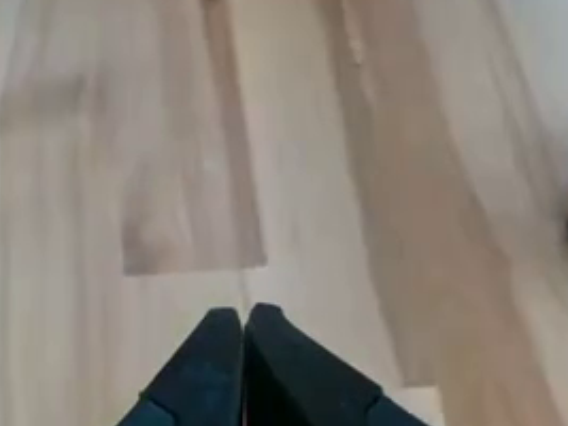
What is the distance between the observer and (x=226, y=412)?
0.069 m

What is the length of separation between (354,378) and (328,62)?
0.602ft

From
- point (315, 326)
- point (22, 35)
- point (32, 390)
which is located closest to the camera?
point (32, 390)

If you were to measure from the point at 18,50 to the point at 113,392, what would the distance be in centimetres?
12.6

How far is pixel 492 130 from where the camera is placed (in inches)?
9.68

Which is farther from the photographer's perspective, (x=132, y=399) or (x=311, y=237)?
(x=311, y=237)

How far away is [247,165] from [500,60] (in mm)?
102

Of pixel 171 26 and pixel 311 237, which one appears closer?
pixel 311 237

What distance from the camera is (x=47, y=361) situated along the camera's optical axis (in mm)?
190

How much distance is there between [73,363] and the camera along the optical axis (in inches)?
7.53

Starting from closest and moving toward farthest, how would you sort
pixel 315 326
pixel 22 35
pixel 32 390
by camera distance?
pixel 32 390 < pixel 315 326 < pixel 22 35

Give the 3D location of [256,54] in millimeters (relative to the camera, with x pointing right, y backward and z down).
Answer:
(-11, -246, -56)

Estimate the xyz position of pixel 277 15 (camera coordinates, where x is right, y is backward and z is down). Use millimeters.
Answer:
(-3, -255, -72)

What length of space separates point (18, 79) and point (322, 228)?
0.378ft

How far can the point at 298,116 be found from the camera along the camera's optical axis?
0.238 metres

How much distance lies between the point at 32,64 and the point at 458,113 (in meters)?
0.148

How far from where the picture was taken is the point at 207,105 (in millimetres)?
234

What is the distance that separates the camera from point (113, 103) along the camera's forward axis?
0.752ft

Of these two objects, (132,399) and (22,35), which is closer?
(132,399)

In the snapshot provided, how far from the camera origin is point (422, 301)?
21.6 cm

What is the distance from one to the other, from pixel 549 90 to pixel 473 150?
3.9cm

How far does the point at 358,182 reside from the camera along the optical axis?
0.230 metres

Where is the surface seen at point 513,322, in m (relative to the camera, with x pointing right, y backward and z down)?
(0.067, -0.217, 0.033)
